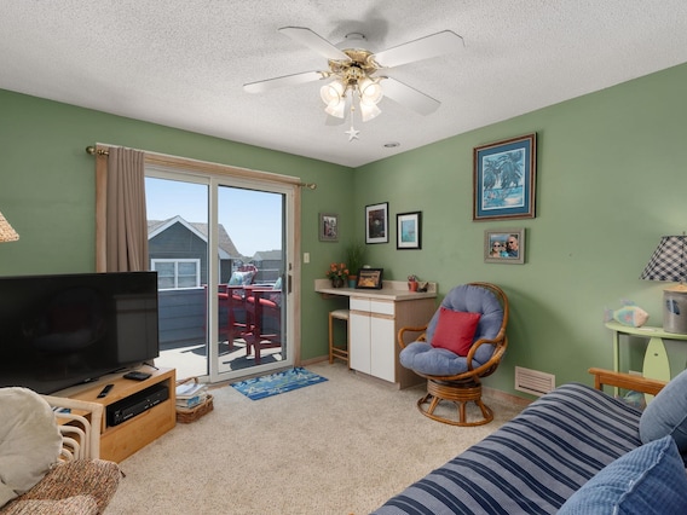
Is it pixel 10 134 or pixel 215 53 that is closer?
pixel 215 53

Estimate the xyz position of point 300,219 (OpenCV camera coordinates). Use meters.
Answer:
(-0.51, -0.45, 4.28)

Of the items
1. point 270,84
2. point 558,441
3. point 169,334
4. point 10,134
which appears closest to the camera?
point 558,441

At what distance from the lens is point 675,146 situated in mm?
2433

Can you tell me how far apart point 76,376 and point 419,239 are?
325 cm

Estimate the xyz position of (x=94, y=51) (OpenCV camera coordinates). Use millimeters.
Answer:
(-1444, -1196, 2071)

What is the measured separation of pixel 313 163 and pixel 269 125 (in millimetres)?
1195

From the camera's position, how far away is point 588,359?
2.83m

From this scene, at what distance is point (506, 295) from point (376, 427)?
1603mm

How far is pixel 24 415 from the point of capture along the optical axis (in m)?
1.35

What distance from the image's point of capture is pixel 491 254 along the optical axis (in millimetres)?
3418

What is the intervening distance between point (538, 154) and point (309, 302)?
109 inches

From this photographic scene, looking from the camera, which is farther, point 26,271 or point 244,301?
point 244,301

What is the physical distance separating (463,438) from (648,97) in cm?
263

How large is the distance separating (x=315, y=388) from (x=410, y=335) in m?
1.08

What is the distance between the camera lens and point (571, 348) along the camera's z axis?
115 inches

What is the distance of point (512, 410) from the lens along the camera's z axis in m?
3.12

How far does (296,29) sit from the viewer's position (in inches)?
61.4

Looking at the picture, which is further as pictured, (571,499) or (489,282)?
(489,282)

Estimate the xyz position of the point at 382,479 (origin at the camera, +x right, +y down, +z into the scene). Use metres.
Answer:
(0.22, 1.29, 2.14)

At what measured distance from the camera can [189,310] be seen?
3509mm

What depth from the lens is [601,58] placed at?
2.29 m

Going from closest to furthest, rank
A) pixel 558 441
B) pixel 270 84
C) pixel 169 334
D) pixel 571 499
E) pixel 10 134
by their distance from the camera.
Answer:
pixel 571 499, pixel 558 441, pixel 270 84, pixel 10 134, pixel 169 334
